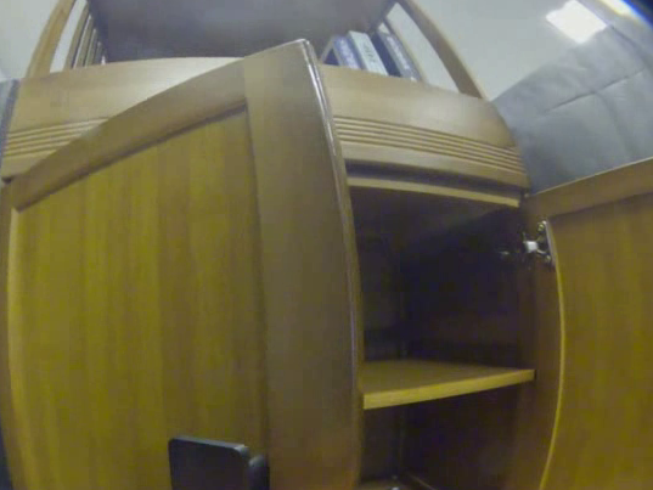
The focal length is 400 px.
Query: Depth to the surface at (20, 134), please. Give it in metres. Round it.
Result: approx. 0.27 metres
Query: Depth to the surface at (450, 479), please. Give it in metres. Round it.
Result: approx. 0.51 metres
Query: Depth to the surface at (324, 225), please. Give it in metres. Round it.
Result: approx. 0.16 metres
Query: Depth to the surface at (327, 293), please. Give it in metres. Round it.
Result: approx. 0.15 metres
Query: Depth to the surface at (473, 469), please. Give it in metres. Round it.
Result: approx. 0.47 metres
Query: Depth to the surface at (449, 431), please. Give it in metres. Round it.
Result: approx. 0.56 metres
